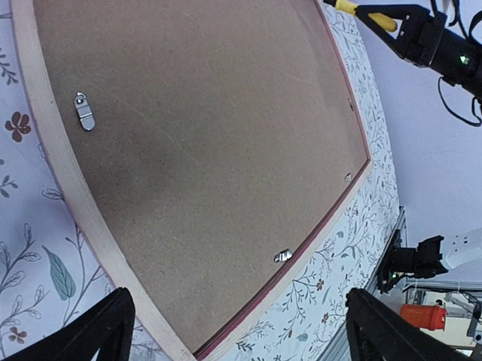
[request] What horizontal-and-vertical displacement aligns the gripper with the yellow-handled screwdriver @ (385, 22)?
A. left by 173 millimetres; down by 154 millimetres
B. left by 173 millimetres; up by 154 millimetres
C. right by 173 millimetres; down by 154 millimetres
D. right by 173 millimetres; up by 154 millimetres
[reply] D
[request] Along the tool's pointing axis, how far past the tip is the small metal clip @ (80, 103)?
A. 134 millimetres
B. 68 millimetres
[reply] B
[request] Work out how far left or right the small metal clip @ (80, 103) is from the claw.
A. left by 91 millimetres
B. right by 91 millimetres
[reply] A
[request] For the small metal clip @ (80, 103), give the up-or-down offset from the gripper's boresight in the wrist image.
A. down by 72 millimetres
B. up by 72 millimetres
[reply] B
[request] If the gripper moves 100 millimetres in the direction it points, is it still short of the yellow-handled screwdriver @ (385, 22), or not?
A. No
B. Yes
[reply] B
